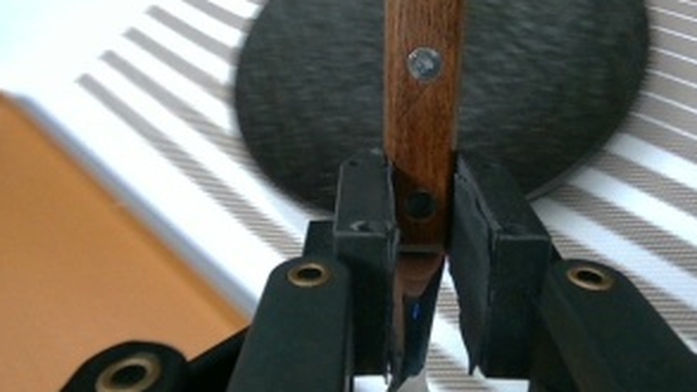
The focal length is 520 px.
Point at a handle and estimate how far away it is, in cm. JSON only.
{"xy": [431, 13], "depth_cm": 8.4}
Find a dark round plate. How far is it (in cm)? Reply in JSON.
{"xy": [543, 48], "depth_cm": 25.4}
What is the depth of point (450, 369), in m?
0.20
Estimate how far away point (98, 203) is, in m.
0.29
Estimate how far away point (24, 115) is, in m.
0.34
